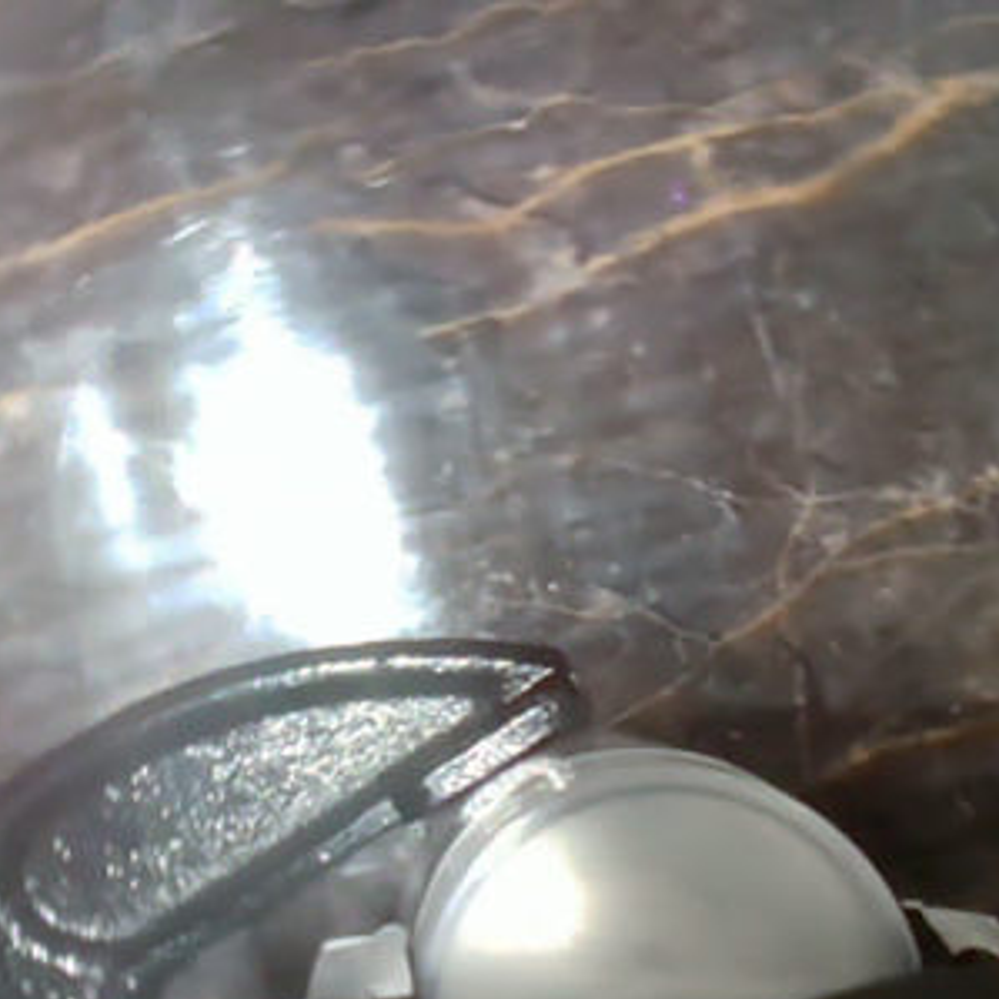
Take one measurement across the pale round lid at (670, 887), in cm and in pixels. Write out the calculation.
Actual size ≈ 6.0 cm
Edges: (422, 994), (827, 821)
Size in the image = sqrt((827 - 422)^2 + (994 - 821)^2) = 440 px
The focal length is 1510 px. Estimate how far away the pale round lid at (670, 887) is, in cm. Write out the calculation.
Depth = focal length * actual size / size in the image = 1510 * 6.0 / 440 = 20.6 cm
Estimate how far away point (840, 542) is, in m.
0.270
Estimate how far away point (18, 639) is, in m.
0.273
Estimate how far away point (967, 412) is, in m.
0.269
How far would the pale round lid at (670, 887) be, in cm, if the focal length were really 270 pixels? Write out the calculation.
Depth = focal length * actual size / size in the image = 270 * 6.0 / 440 = 3.7 cm
